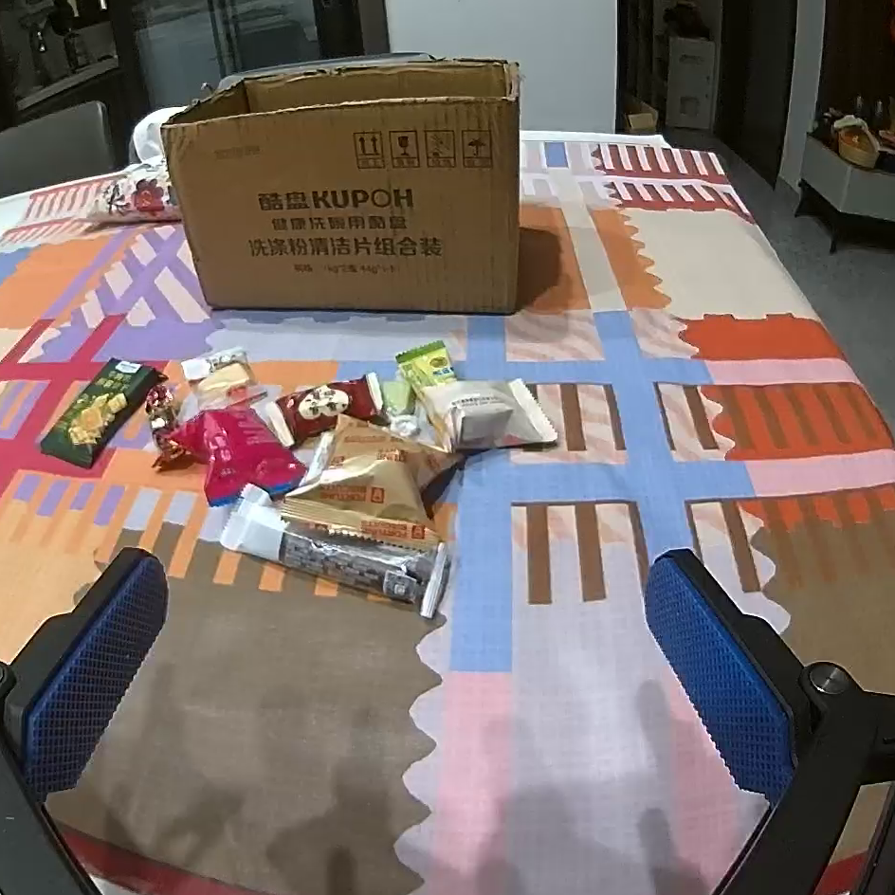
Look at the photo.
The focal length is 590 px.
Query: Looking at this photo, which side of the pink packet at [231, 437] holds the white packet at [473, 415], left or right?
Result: right
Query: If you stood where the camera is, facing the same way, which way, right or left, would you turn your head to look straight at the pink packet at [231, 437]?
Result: left
